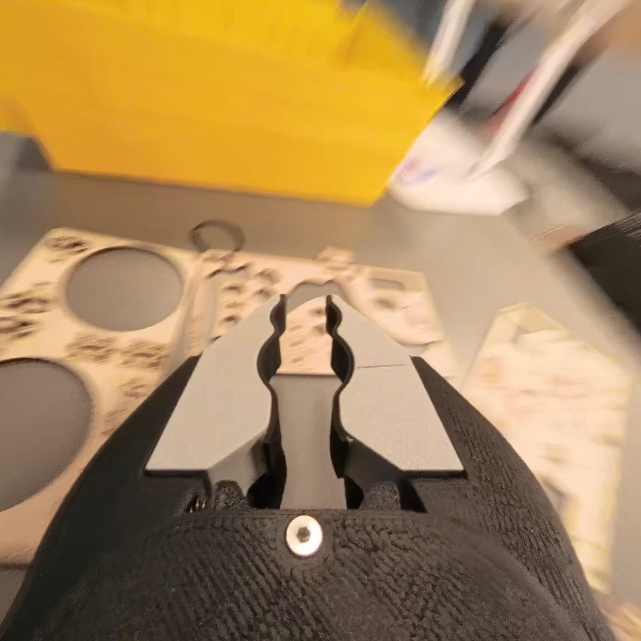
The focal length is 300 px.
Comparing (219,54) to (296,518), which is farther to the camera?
(219,54)

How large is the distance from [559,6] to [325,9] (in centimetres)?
21.2

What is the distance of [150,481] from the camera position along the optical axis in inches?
2.36

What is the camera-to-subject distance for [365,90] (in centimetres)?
20.8

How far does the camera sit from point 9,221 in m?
0.18

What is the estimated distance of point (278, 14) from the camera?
31.5 cm

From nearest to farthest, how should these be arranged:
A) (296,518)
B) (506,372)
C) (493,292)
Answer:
(296,518) → (506,372) → (493,292)

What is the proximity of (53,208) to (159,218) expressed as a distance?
0.213 ft

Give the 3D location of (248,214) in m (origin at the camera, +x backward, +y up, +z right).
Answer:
(-0.246, 0.085, -0.059)

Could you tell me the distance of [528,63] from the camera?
2239 millimetres

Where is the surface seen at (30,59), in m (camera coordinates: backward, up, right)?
(-0.159, 0.140, -0.156)

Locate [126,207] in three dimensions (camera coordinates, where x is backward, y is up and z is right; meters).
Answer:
(-0.214, 0.081, -0.140)

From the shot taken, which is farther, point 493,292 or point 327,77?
point 493,292

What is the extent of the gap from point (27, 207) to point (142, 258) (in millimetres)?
82

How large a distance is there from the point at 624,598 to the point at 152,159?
1.259 feet

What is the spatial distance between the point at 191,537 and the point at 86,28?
0.772ft

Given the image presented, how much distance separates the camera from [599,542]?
0.17 meters

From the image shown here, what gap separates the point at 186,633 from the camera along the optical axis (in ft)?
0.13

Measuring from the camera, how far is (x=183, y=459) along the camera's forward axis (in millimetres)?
64

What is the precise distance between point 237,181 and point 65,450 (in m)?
0.22

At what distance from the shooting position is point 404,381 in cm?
8.7

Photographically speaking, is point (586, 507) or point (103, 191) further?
point (103, 191)

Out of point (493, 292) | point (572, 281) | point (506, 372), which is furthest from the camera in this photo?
point (572, 281)
